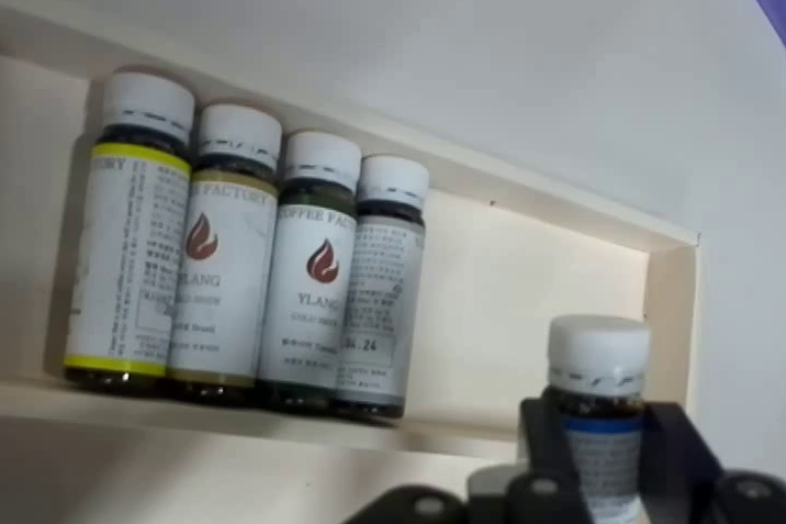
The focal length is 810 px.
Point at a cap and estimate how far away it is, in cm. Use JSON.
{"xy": [599, 343], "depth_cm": 16.8}
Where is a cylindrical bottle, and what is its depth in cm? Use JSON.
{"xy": [135, 192], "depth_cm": 19.9}
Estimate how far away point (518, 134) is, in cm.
30.0
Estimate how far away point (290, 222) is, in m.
0.226
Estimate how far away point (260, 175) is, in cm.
22.0
